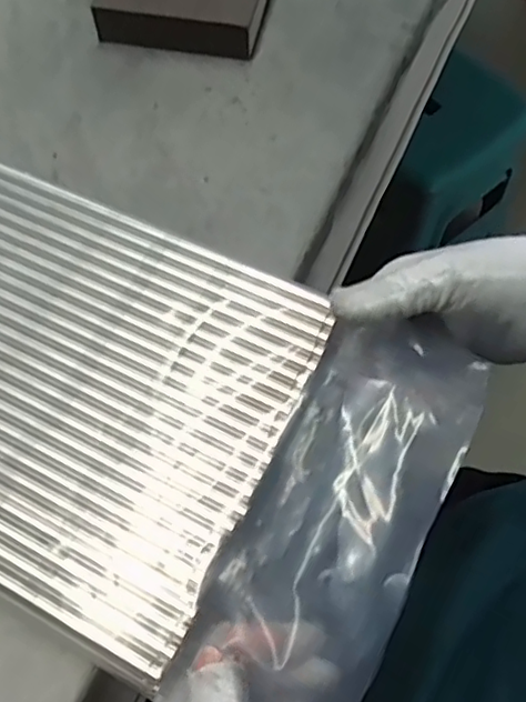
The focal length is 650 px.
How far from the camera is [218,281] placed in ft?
1.022

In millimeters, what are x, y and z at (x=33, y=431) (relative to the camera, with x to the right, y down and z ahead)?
(-101, 36, 281)

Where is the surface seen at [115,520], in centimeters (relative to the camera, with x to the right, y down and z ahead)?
(-6.1, 7.0, 26.5)

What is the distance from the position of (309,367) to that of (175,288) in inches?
2.93

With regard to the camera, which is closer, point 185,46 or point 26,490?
point 26,490

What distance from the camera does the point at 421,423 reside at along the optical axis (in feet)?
0.906

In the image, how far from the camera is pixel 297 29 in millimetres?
405

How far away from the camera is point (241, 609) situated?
262 millimetres

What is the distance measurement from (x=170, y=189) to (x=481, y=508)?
0.965 feet

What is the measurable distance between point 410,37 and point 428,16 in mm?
28

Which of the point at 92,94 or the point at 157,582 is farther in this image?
the point at 92,94

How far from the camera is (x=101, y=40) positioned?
1.315 feet

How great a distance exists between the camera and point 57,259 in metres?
0.319

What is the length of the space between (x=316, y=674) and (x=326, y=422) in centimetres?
10.5

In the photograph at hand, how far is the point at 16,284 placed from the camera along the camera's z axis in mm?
313

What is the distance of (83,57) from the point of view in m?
0.397

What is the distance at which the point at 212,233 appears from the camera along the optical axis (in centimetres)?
33.5

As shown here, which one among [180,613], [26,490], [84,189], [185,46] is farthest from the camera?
[185,46]

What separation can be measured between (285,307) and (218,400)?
56mm

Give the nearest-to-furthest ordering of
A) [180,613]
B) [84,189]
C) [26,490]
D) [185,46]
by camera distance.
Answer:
[180,613] → [26,490] → [84,189] → [185,46]

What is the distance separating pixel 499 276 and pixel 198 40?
0.764ft

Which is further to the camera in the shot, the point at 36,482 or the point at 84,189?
the point at 84,189

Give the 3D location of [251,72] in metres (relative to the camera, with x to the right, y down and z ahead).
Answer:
(-0.007, -0.164, 0.387)
